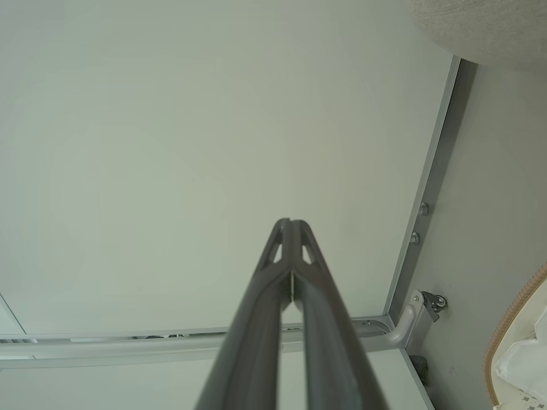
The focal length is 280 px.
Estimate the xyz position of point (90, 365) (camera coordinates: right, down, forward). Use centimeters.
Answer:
(-50.8, 44.6, 76.9)

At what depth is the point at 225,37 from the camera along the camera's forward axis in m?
0.544

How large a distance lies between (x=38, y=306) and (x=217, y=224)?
61.1cm

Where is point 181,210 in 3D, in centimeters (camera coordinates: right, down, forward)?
(-23.2, 1.4, 71.2)

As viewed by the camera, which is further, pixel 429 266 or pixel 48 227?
pixel 429 266

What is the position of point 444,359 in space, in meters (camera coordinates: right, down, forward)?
(0.466, 0.421, 0.732)

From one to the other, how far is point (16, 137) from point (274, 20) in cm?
60.8

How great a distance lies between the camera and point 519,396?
1.255 ft

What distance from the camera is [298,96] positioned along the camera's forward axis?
0.599 m

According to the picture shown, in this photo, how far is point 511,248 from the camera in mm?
523

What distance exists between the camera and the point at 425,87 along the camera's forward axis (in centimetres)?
59.7

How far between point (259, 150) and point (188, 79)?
0.683 feet

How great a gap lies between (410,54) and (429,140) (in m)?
0.204

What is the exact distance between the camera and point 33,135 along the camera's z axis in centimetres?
60.6

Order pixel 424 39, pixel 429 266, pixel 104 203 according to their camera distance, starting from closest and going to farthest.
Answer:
pixel 424 39, pixel 104 203, pixel 429 266

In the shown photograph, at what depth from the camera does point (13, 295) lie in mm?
795

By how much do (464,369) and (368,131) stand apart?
0.627 meters

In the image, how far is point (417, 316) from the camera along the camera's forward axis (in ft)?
2.431

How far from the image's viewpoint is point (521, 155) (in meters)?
0.498

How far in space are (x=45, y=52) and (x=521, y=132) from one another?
3.065 ft

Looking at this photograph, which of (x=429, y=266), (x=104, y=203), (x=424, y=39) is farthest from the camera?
(x=429, y=266)

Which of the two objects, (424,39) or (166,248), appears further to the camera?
(166,248)

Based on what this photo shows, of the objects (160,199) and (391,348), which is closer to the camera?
(160,199)
